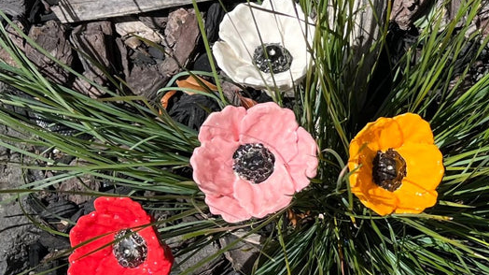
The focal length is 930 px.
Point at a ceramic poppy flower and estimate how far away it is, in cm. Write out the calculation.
Location: (252, 161)
Opposite edges: (199, 186), (309, 134)
Apparent size = √((309 - 199)² + (186 - 134)²) = 122 px
Physical size ≈ 8.0 cm
Distance from the camera = focal length · physical size / apparent size = 930 · 8.0 / 122 = 61.0 cm
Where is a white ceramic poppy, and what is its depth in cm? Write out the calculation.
Location: (265, 44)
Opposite edges: (214, 54), (314, 34)
Apparent size = √((314 - 214)² + (54 - 34)²) = 102 px
Physical size ≈ 7.5 cm
Distance from the camera = focal length · physical size / apparent size = 930 · 7.5 / 102 = 68.4 cm
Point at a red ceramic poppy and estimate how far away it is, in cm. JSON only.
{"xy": [118, 254], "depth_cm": 64.9}
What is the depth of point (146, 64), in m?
0.799
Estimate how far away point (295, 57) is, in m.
0.681
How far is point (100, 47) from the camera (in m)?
0.789
